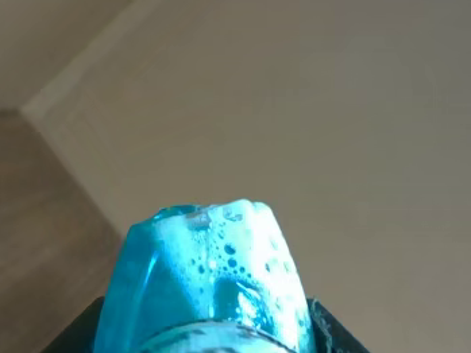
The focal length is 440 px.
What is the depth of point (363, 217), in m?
0.583
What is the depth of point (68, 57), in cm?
59.4
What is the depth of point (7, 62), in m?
0.496
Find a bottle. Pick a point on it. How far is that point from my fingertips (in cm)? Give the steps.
Where the fingertips would meet: at (208, 318), depth: about 9.5 cm
Bottle: at (205, 338), depth: about 7.9 cm
Ahead = object depth - fingertip depth = 7.9 - 9.5 = -1.6 cm
Right of the fingertips: about 0.0 cm
Down from the fingertips: about -0.2 cm
Distance = sqrt(ahead^2 + right^2 + down^2) = sqrt((-1.6)^2 + 0.0^2 + (-0.2)^2) = 1.6 cm
